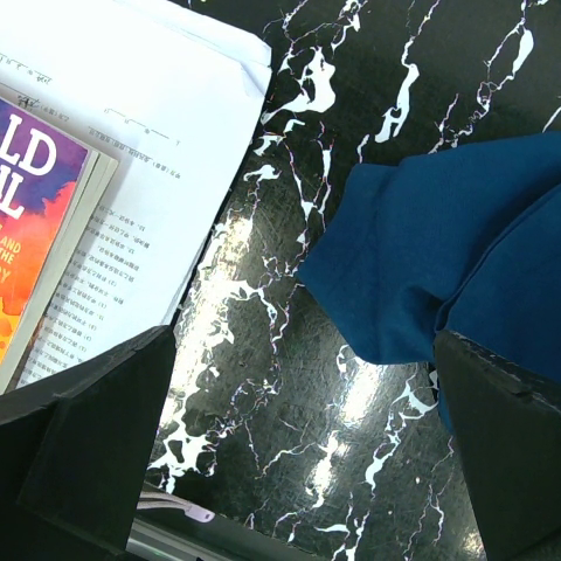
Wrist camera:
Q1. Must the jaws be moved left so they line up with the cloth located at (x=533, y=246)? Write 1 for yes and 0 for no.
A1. 0

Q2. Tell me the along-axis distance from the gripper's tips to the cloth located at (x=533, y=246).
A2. Roughly 0.089 m.

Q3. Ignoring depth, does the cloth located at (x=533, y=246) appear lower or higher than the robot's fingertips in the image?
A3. Higher.

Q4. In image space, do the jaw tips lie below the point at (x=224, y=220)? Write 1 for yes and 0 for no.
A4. 1.

